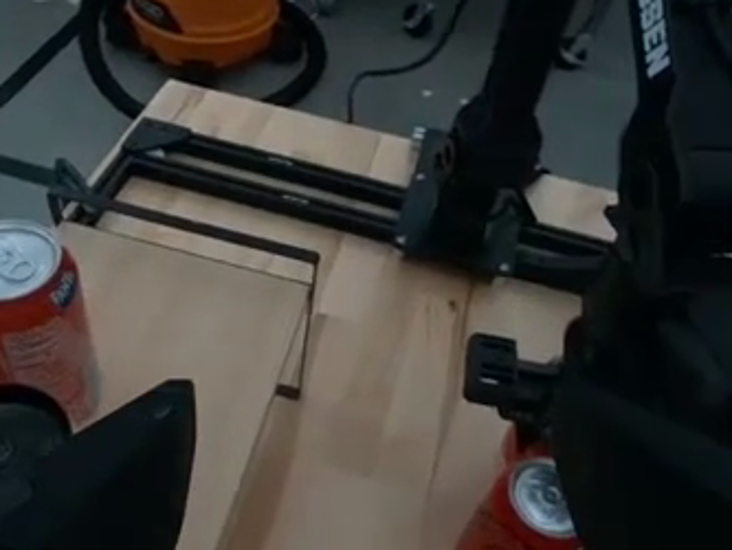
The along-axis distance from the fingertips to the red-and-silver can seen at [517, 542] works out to 10.8 inches.
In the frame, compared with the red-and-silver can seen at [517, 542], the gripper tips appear higher.
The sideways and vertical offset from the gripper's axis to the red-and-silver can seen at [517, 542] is 4.7 inches to the right and 9.7 inches down.
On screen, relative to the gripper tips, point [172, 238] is higher.
